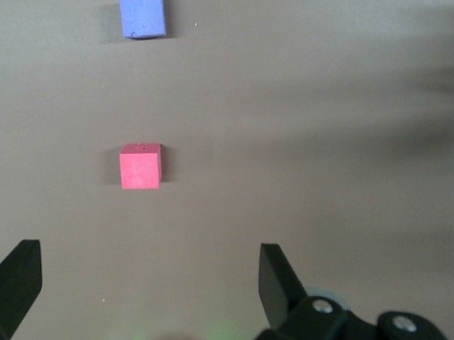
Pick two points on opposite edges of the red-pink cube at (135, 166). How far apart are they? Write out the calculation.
Physical size ≈ 6.4 cm
Endpoints: (120, 166), (161, 166)
Size in pixels = 161 - 120 = 41 px
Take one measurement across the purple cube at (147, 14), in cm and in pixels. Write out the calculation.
Physical size ≈ 6.2 cm
Endpoints: (122, 18), (164, 13)
Size in pixels = √((164 - 122)² + (18 - 13)²) = 42 px
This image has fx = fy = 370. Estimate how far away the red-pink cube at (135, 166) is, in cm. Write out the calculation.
Depth = focal length × physical size / size in pixels = 370 × 6.4 / 41 = 57.8 cm
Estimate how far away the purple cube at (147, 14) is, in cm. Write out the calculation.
Depth = focal length × physical size / size in pixels = 370 × 6.2 / 42 = 54.6 cm
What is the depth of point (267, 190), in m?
0.649
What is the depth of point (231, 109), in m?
0.624
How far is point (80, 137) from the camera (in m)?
0.643
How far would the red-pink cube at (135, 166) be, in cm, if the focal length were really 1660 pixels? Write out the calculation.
Depth = focal length × physical size / size in pixels = 1660 × 6.4 / 41 = 259.1 cm
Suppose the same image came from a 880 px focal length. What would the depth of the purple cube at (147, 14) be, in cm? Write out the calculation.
Depth = focal length × physical size / size in pixels = 880 × 6.2 / 42 = 129.9 cm
